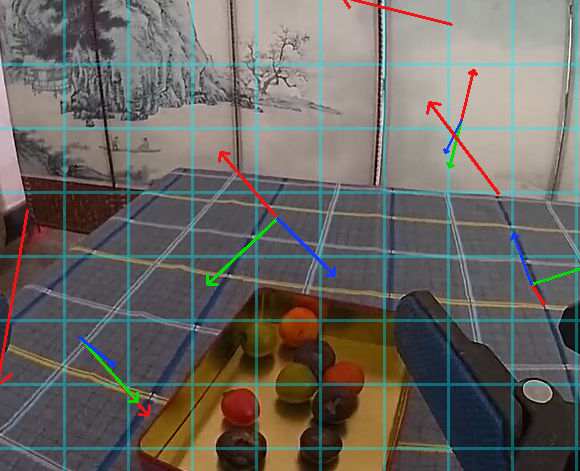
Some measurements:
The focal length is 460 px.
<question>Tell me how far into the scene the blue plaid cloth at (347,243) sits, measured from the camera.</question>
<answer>roughly 66.3 cm</answer>
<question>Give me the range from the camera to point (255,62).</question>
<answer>roughly 125.4 cm</answer>
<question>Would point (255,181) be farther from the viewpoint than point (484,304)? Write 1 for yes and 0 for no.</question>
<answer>1</answer>
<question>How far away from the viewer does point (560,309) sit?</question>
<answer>roughly 50.4 cm</answer>
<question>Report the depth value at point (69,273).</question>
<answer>roughly 56.1 cm</answer>
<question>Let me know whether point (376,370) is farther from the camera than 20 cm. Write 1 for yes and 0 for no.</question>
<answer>1</answer>
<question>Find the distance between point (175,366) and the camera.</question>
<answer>roughly 43.4 cm</answer>
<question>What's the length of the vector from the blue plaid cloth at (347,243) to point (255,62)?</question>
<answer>roughly 80.1 cm</answer>
